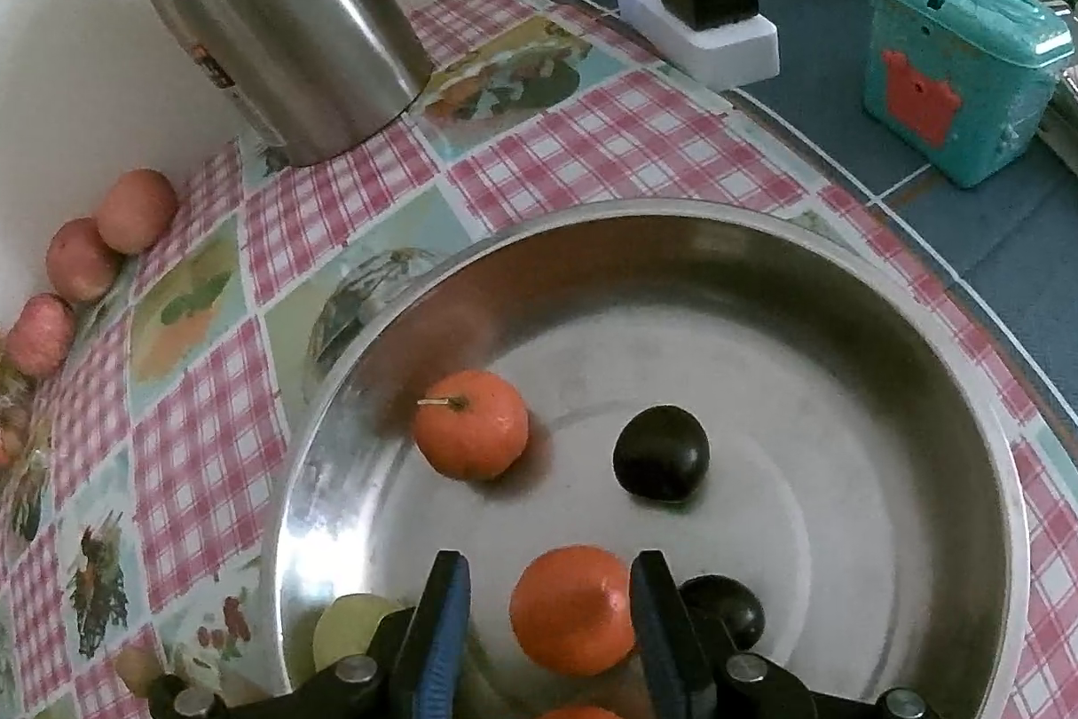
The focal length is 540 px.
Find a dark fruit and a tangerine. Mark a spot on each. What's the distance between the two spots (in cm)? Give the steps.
Dark fruit: pixel (663, 447), depth ~ 14.8 cm
Tangerine: pixel (470, 420), depth ~ 16.4 cm
Offset across the image ~ 5.6 cm
Depth offset = 16.4 - 14.8 = 1.6 cm
Total distance = sqrt(offset across the image**2 + depth offset**2) = sqrt(5.6**2 + 1.6**2) = 5.8 cm
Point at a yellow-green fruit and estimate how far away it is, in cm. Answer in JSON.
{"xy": [348, 624], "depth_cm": 14.6}
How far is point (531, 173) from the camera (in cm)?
23.2
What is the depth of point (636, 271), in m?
0.179
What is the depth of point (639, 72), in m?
0.239
